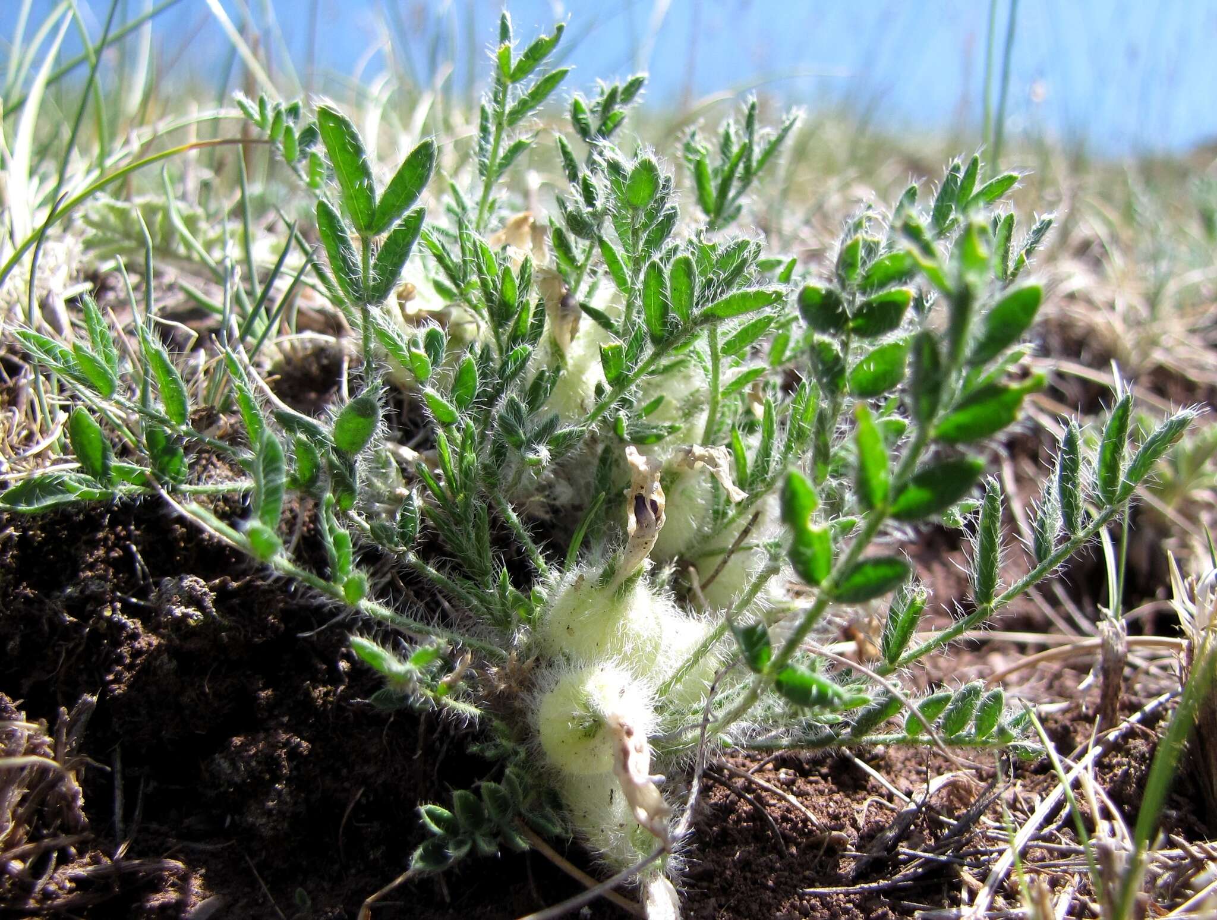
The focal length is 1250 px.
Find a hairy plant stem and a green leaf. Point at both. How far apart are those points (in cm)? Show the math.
Hairy plant stem: at (336, 589), depth ≈ 10.5 cm
Green leaf: at (987, 547), depth ≈ 11.6 cm
Difference across the image ≈ 5.8 cm
Depth difference = 11.6 - 10.5 = 1.1 cm
Distance = √(difference across the image² + depth difference²) = √(5.8² + 1.1²) = 5.9 cm
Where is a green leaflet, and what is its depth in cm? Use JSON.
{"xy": [349, 167], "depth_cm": 10.6}
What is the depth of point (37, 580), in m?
0.127
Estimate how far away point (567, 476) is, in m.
0.138
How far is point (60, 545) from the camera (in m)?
0.128
